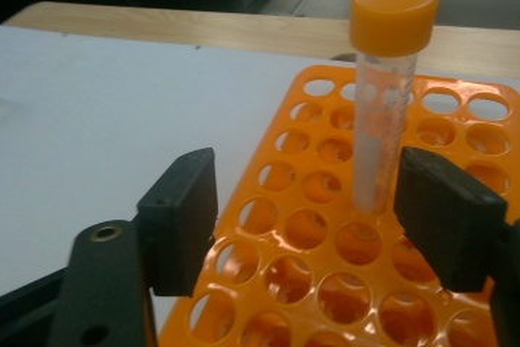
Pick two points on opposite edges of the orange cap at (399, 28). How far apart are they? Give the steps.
True span ≈ 2.0 cm
Edge pixels: (350, 28), (431, 28)
Span in pixels = 431 - 350 = 81 px
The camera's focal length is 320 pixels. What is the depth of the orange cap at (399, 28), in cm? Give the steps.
Depth = focal length · true span / span in pixels = 320 · 2.0 / 81 = 7.9 cm
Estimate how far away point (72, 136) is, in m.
0.269
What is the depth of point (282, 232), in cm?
13.5
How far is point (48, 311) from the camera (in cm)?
6.1
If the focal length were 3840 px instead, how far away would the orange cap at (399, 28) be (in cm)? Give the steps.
Depth = focal length · true span / span in pixels = 3840 · 2.0 / 81 = 94.8 cm
